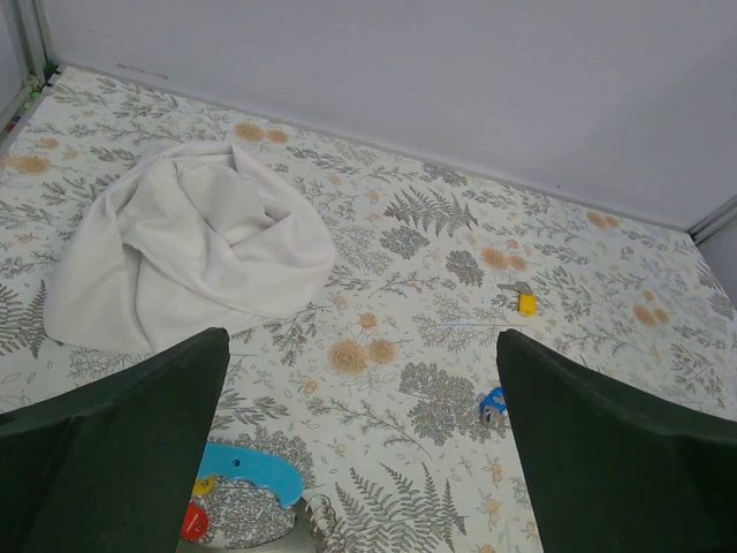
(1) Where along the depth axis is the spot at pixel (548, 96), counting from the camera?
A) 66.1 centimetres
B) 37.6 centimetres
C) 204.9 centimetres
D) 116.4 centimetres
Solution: A
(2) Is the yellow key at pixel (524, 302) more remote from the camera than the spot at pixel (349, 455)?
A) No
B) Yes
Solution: B
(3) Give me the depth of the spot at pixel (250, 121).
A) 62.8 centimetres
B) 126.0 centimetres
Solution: A
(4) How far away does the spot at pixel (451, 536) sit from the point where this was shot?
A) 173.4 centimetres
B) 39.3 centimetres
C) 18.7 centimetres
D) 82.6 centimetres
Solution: B
